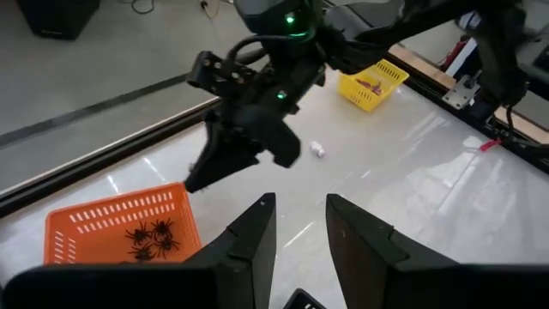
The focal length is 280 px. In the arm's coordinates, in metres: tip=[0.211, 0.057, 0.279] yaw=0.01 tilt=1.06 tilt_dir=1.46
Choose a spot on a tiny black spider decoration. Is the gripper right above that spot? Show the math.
Tiny black spider decoration: pixel (140, 235)
Going straight down, the gripper lands: below the picture
Offset right in the picture ≈ -0.134 m
Offset up in the picture ≈ 0.100 m
Picture right, in the arm's axes = (cos(yaw), sin(yaw)) = (cos(0.01), sin(0.01)) = (1.000, 0.010)
Picture up, in the arm's axes = (-sin(yaw), cos(yaw)) = (-0.010, 1.000)
Move = offset right · picture right + offset up · picture up = -0.134 · (1.000, 0.010) + 0.100 · (-0.010, 1.000) = (-0.135, 0.099) m
Target = tip + move = (0.211, 0.057) + (-0.135, 0.099) = (0.076, 0.156) m
Length of the move = √((-0.135)² + 0.099²) = 0.167 m
Lined up (within 0.02 m)? 0.167 ≥ 0.02, so no
